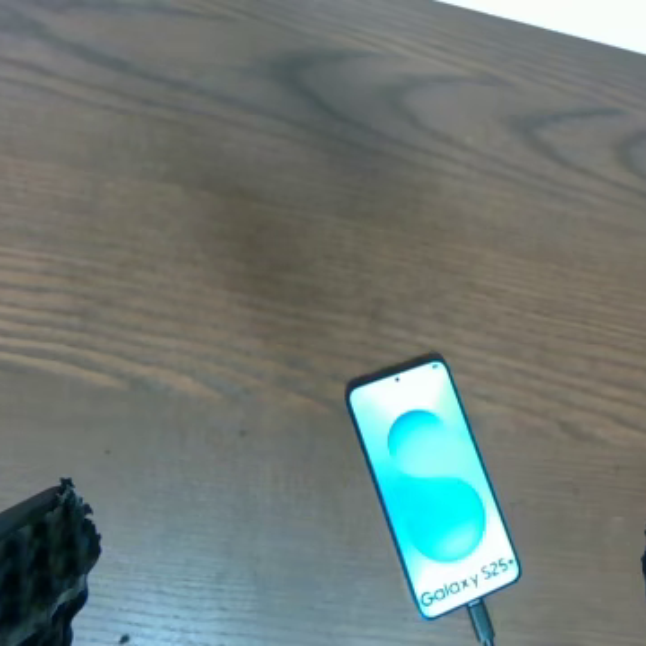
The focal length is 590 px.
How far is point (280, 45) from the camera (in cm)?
45.2
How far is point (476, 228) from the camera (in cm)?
45.1
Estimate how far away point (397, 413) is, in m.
0.40
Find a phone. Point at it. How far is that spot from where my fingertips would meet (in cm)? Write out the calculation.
Where the fingertips would meet: pixel (370, 529), depth ≈ 9.5 cm
Phone: pixel (404, 406), depth ≈ 39.8 cm
Ahead = object depth − fingertip depth = 39.8 − 9.5 = 30.3 cm
Right of the fingertips ≈ 2.0 cm
Down from the fingertips ≈ 2.3 cm
Distance = √(ahead² + right² + down²) = √(30.3² + 2.0² + 2.3²) = 30.5 cm
